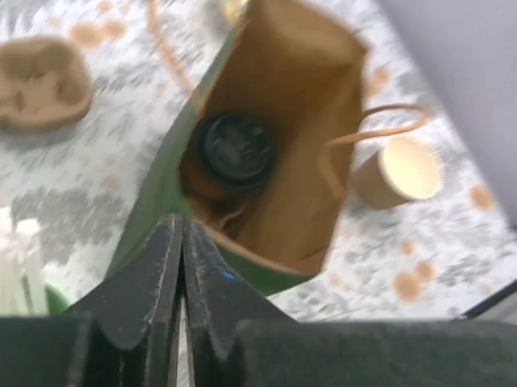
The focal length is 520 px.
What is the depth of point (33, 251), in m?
0.358
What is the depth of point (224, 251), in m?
0.335
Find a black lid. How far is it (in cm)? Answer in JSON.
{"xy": [233, 145], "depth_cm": 52.4}
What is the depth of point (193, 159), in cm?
52.1
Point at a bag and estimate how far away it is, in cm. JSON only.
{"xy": [286, 69], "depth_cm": 48.4}
